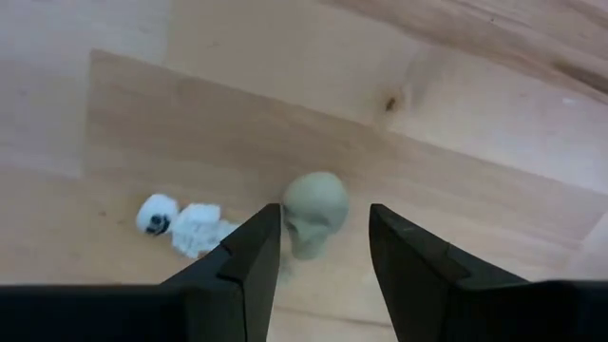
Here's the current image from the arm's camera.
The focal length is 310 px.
Prompt: Robot, how far are your fingertips from the white trinket? A rough figure will do.
Response: 5 cm.

Prompt: What depth does the camera see the beige-grey plastic skull at? A rough figure will do.
Response: 11 cm.

